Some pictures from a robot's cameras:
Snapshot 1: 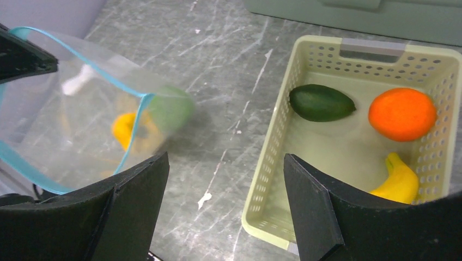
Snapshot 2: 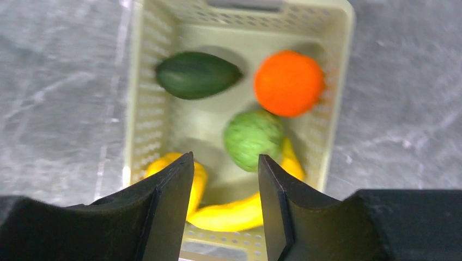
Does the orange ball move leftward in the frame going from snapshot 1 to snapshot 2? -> Yes
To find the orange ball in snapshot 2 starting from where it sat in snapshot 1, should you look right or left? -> Left
